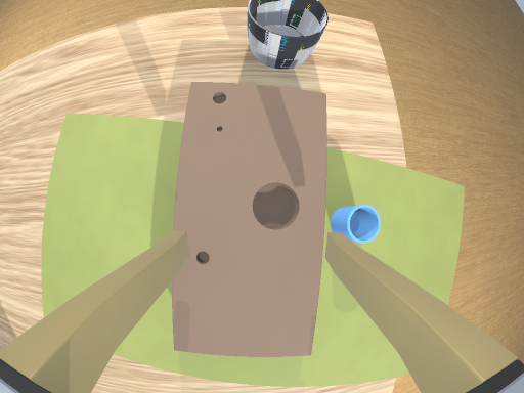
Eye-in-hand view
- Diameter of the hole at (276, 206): 32 mm
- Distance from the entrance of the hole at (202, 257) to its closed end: 11 mm
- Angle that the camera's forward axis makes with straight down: 6°
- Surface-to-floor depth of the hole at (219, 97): 6 mm
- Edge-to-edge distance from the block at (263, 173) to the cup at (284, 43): 45 mm
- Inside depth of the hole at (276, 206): 15 mm
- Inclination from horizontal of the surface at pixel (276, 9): 85°
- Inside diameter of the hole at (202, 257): 9 mm
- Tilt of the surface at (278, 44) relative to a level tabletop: 89°
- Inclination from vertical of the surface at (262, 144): 90°
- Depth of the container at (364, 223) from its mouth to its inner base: 32 mm
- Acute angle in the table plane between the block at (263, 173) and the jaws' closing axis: 87°
